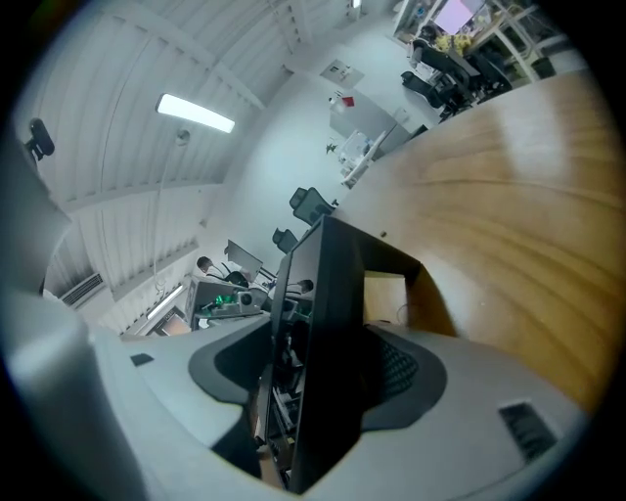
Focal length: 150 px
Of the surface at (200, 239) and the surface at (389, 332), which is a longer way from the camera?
The surface at (200, 239)
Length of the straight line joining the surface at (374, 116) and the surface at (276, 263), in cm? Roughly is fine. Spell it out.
Three hundred centimetres
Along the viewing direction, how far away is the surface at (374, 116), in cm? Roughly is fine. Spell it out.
One hundred forty-four centimetres
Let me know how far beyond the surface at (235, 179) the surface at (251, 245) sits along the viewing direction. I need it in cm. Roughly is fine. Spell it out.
Forty-six centimetres
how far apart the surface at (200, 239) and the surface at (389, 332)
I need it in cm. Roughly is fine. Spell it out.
Four hundred sixteen centimetres
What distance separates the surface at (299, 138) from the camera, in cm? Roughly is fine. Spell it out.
Two hundred seven centimetres
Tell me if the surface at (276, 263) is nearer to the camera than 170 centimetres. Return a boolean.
False
